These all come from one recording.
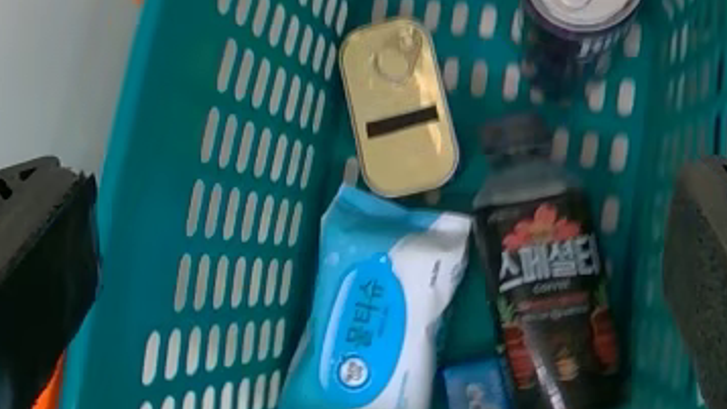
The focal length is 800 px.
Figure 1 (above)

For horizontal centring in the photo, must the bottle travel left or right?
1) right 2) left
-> 2
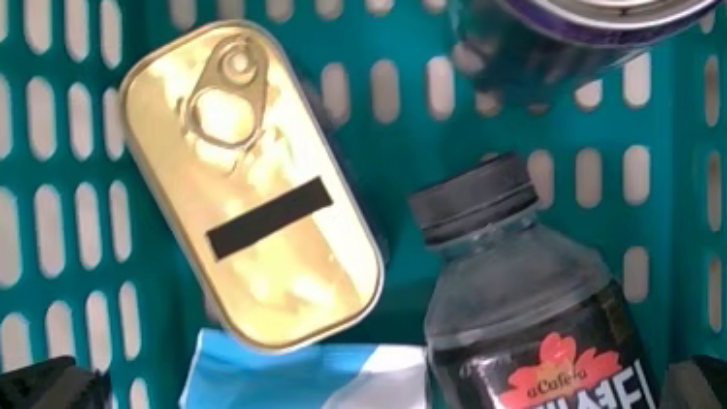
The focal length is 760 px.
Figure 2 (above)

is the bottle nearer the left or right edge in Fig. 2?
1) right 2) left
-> 1
